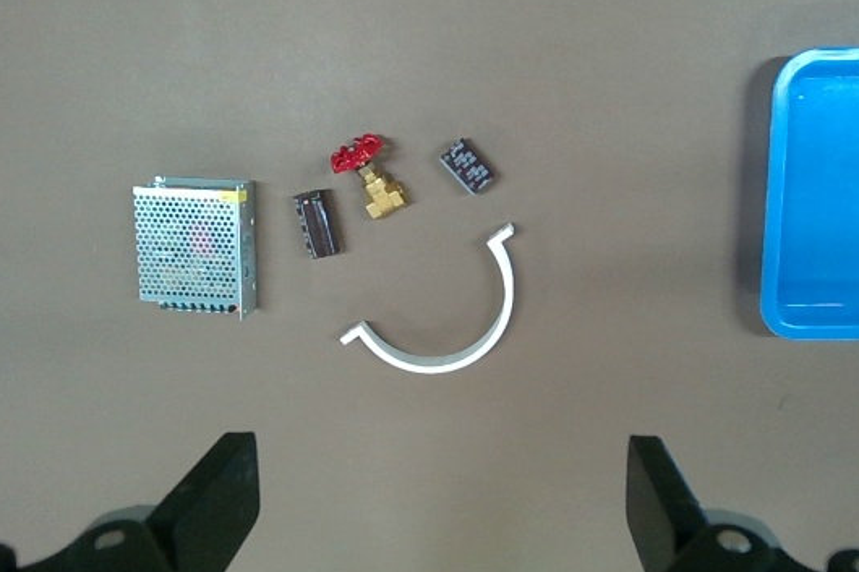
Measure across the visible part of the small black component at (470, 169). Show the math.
True size ≈ 4.9 cm
Edges: (450, 146), (486, 186)
Size in pixels = √((486 − 450)² + (186 − 146)²) = 54 px
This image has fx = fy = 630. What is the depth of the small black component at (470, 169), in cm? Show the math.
Depth = focal length × true size / size in pixels = 630 × 4.9 / 54 = 57.2 cm
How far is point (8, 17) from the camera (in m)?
0.59
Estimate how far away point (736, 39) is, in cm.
56.6
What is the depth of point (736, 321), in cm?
61.5
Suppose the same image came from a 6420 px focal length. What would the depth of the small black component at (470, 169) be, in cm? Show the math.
Depth = focal length × true size / size in pixels = 6420 × 4.9 / 54 = 582.6 cm
